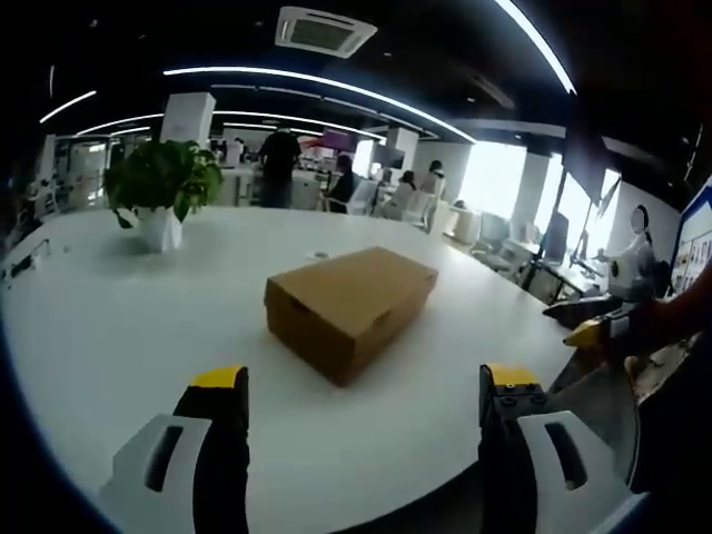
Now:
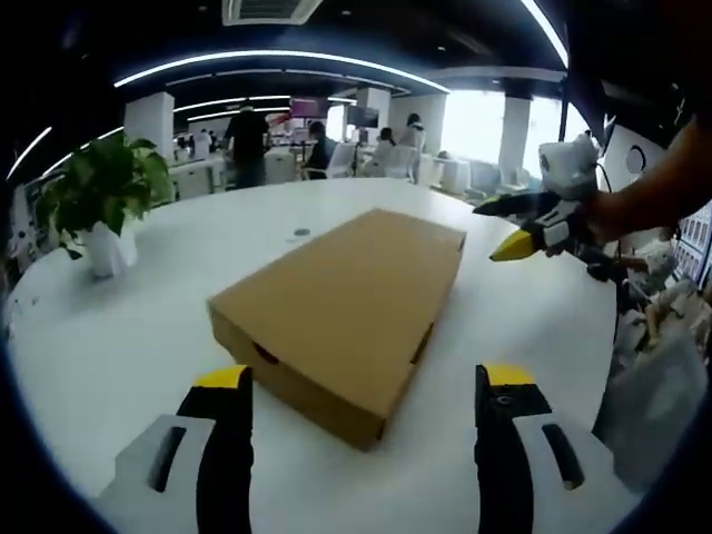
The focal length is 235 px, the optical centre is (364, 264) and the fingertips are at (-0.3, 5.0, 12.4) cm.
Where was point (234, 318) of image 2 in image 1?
[284, 286]
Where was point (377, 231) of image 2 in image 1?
[376, 261]
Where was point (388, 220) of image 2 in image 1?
[384, 255]
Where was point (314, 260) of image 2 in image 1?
[329, 273]
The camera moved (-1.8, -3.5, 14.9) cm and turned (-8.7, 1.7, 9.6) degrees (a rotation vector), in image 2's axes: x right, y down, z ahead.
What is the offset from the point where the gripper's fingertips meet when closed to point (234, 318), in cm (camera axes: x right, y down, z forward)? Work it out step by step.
Same point in image 1: (284, 286)
Lens distortion: too large to triangulate
Depth: about 14.4 cm
Right of the camera: about -9.2 cm
Down from the camera: about 3.8 cm
Offset = (right, down, depth) - fingertips = (-9.2, 3.8, 14.4) - (-0.3, 5.0, 12.4) = (-8.9, -1.2, 2.0) cm
Would closing now pinch that exact spot? no
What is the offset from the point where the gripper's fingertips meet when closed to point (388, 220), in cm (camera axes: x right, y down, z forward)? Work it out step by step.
Same point in image 1: (384, 255)
Lens distortion: small
With the camera's turn undone = (384, 255) rotated by (8.7, -1.7, -9.6) degrees = (372, 216)
Parallax in x = 372 - 388 = -16 px
Pixels from centre = 372 - 364 = 8 px
Depth = (focal length * move right - pixels from centre * move ahead) / parallax = (235 * (-1.8) - 8 * 14.9) / (-16) = (-423 - 119.2) / (-16) = -542.2 / (-16) = 33.9 cm
Right of the camera: about 3.5 cm
Down from the camera: about -6.5 cm
Offset = (right, down, depth) - fingertips = (3.5, -6.5, 33.9) - (-0.3, 5.0, 12.4) = (3.8, -11.5, 21.5) cm
Would closing now pinch that exact spot? no
